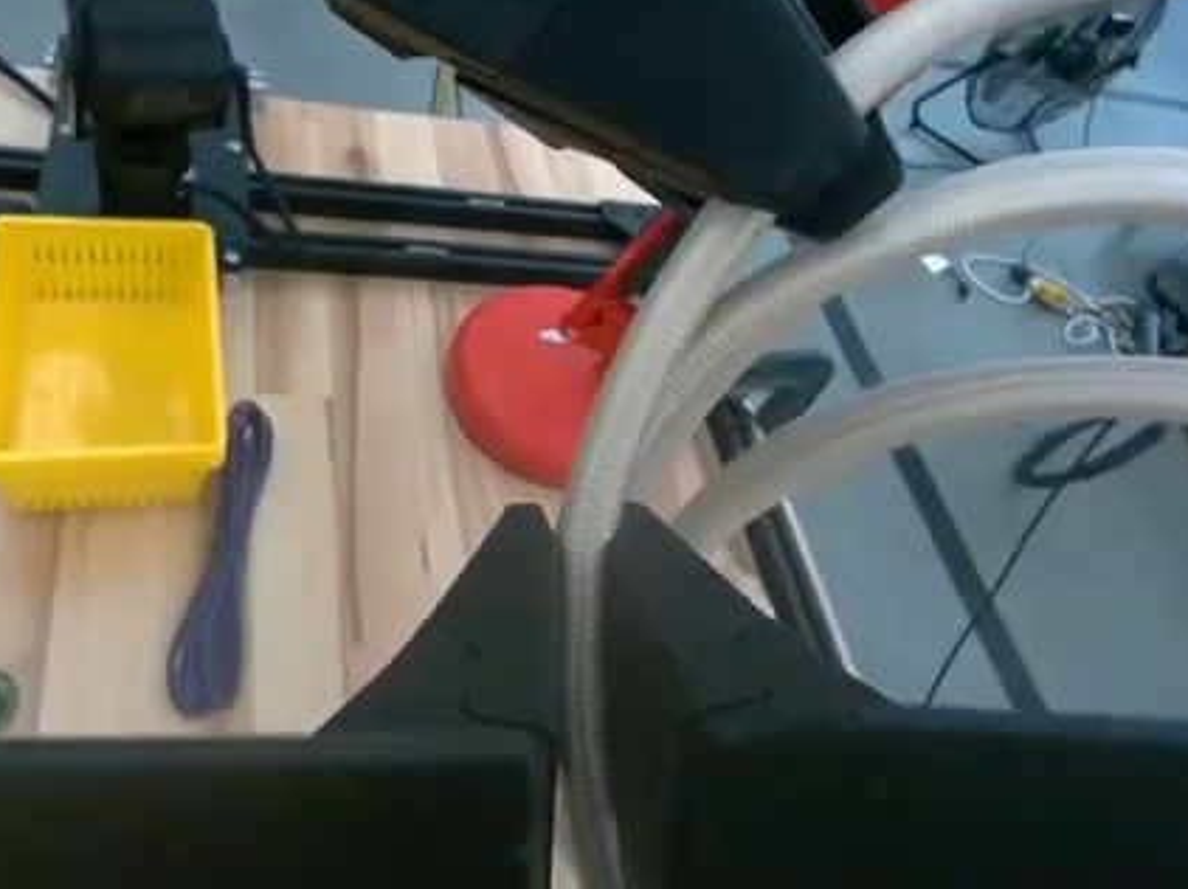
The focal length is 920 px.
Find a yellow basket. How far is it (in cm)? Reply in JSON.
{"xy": [97, 358], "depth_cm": 51.4}
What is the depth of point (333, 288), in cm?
59.9
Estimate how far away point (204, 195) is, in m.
0.57
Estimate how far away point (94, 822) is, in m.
0.04
